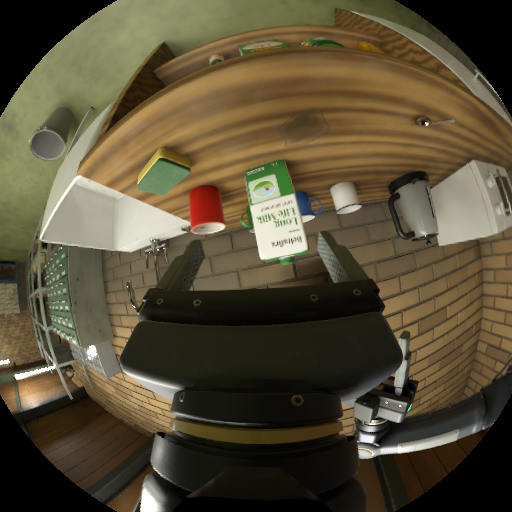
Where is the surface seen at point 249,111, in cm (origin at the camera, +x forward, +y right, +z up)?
(18.4, -0.9, 19.9)

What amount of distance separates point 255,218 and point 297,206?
0.267 feet

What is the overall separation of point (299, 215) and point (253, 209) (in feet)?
0.29

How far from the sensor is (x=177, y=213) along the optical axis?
475mm

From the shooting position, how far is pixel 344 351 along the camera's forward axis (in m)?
0.05

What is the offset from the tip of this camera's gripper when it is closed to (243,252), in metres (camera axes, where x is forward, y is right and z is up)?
(0.571, -0.056, 0.003)

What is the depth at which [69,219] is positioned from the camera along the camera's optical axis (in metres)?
0.47

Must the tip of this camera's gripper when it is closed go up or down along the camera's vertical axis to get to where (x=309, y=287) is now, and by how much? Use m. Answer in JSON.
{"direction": "down", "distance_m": 0.026}

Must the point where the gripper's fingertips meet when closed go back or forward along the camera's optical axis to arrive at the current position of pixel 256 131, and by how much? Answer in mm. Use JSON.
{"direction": "forward", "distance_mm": 65}

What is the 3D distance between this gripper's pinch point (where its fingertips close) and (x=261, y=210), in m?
0.17

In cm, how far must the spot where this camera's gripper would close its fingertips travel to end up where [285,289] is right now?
9.2

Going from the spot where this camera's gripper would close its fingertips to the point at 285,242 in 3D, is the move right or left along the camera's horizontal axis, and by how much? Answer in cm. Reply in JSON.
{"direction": "right", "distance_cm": 4.8}

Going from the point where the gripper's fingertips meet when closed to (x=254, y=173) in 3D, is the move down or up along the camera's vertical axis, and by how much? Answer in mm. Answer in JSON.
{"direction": "up", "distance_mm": 156}

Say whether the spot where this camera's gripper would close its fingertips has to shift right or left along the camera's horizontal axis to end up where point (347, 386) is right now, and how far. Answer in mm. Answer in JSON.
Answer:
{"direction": "right", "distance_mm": 25}

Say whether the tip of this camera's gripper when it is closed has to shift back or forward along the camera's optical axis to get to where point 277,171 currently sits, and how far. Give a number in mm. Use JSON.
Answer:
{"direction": "forward", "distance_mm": 151}

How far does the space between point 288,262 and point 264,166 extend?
19.8cm

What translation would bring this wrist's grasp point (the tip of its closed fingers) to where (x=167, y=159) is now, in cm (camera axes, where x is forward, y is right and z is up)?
(5.1, -13.8, 13.5)

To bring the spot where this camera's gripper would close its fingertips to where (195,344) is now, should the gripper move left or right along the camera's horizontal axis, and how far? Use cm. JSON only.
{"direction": "left", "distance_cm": 2.5}

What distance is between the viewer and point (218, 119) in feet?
0.62

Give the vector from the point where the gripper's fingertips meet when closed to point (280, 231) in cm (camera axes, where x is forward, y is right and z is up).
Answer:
(14.4, 4.0, 3.2)
